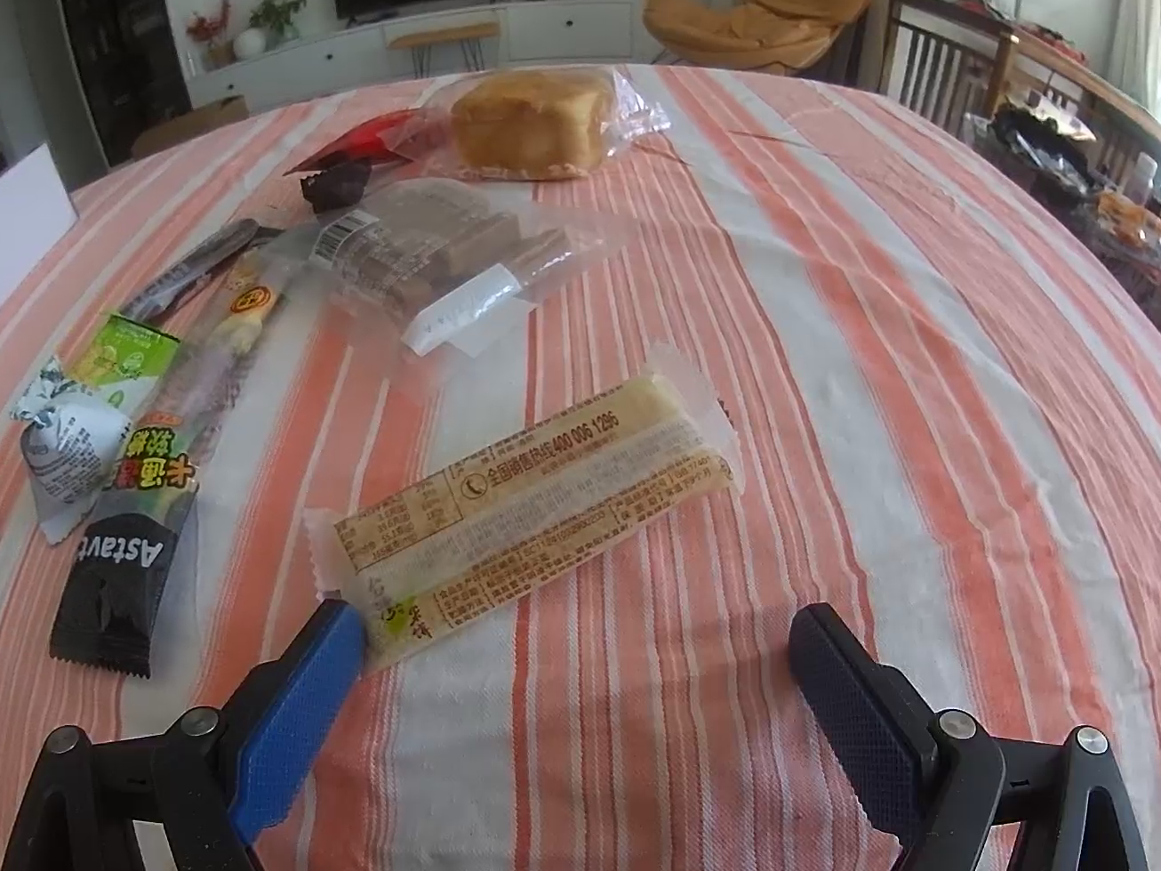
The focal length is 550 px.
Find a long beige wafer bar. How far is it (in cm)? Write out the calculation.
Pixel: (532, 504)
Edges: (497, 442), (563, 572)
Apparent size = √((563 - 497)² + (572 - 442)²) = 146 px
Physical size ≈ 3.3 cm
Distance from the camera = focal length · physical size / apparent size = 550 · 3.3 / 146 = 12.4 cm
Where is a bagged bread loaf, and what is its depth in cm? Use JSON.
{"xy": [532, 124], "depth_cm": 22.4}
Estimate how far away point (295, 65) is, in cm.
194.6
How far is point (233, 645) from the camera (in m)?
0.109
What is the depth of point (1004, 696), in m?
0.092
